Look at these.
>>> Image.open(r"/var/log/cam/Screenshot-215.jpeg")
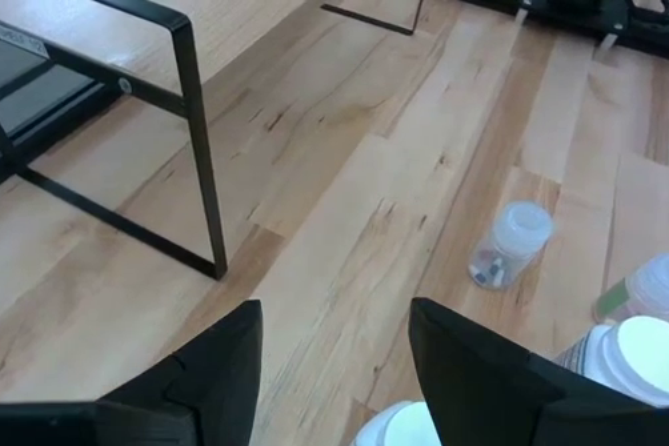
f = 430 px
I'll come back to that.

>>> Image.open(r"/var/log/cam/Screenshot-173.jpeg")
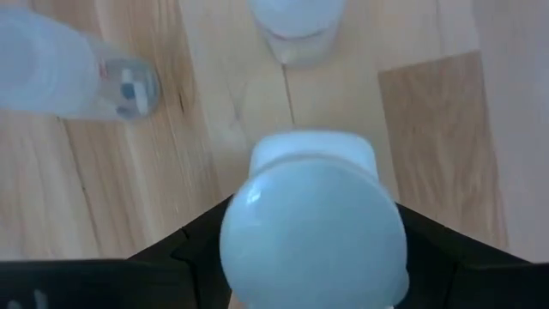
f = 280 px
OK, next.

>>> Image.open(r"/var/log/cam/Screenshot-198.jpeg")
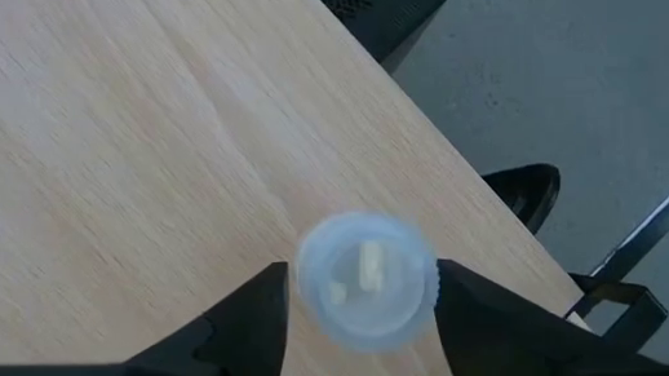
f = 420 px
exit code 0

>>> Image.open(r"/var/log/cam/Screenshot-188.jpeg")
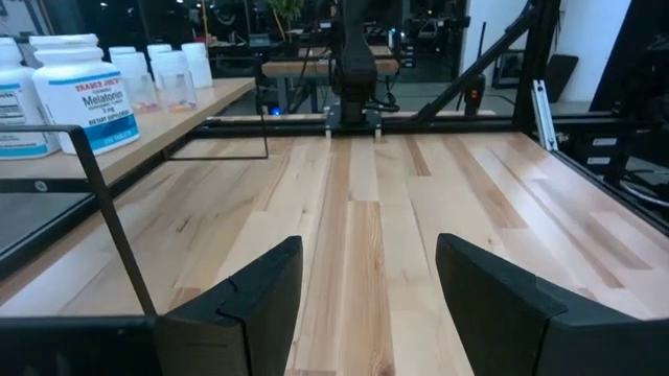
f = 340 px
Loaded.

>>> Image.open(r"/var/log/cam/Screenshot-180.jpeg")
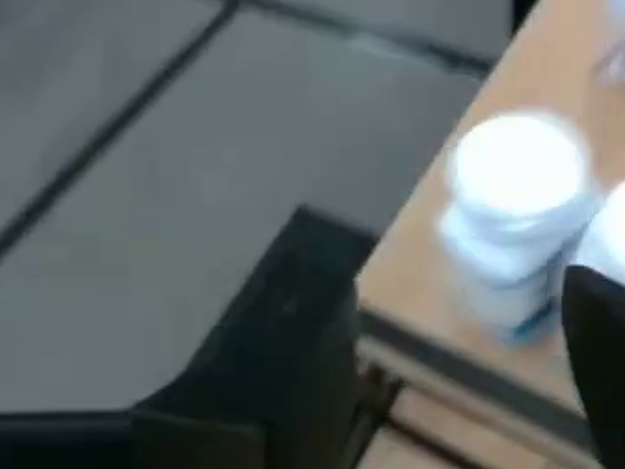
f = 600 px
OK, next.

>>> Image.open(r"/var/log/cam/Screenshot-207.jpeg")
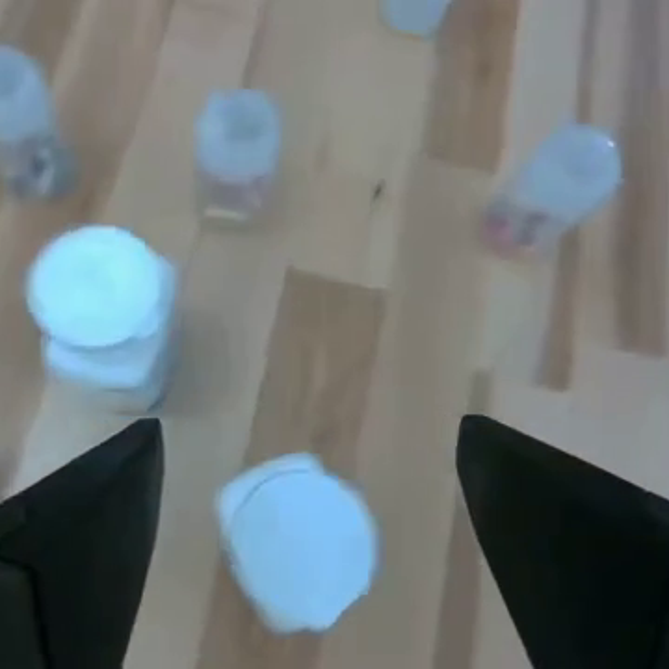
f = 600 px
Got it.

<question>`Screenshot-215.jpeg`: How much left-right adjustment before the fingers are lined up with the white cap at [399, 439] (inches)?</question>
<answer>right by 1.2</answer>
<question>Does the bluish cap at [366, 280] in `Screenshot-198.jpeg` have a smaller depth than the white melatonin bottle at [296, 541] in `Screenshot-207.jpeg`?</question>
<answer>yes</answer>
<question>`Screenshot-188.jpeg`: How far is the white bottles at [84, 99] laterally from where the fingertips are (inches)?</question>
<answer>left by 7.7</answer>
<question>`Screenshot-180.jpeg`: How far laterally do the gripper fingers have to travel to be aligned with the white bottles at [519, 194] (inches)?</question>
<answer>right by 0.9</answer>
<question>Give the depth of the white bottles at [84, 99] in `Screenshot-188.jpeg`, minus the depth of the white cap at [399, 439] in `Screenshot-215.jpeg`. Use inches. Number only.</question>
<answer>2.9</answer>
